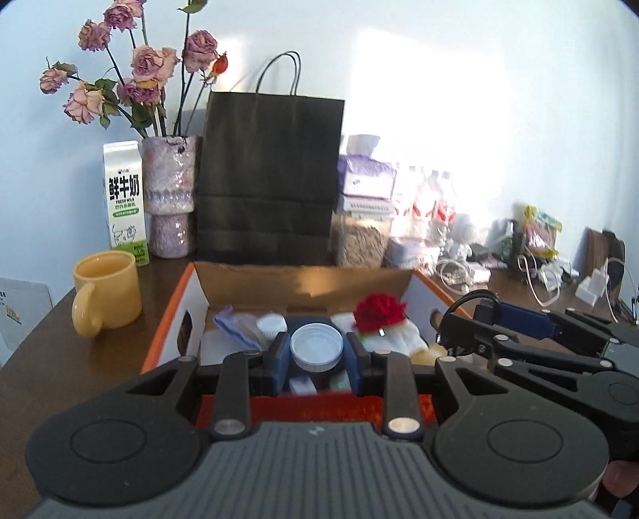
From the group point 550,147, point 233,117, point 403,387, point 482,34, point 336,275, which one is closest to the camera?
point 403,387

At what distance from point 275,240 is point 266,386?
48.4 cm

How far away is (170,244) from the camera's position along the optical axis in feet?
1.77

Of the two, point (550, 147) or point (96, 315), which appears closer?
point (96, 315)

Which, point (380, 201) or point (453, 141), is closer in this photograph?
point (380, 201)

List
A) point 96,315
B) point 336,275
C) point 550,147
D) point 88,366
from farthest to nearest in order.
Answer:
point 550,147, point 336,275, point 96,315, point 88,366

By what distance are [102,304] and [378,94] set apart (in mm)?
653

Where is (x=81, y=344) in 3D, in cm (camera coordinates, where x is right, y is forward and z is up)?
(-29.7, 27.9, -9.8)

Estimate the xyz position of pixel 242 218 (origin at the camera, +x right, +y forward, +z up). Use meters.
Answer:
(-0.140, 0.542, 0.089)

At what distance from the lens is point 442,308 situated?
365 mm

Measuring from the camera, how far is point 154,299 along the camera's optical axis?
0.41 metres

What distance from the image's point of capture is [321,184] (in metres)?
0.53

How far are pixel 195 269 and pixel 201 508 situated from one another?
0.37 metres

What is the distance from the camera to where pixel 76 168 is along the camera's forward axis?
1.739ft

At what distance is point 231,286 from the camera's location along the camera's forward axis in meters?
0.40

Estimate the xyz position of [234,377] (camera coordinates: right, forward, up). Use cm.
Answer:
(-2.5, 8.2, -3.3)

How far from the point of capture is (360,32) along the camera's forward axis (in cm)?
51.4

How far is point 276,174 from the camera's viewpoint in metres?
0.52

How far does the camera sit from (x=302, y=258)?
1.907ft

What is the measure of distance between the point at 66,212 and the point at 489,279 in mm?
1073

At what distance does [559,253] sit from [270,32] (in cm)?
113.6

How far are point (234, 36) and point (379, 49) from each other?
32.2 centimetres
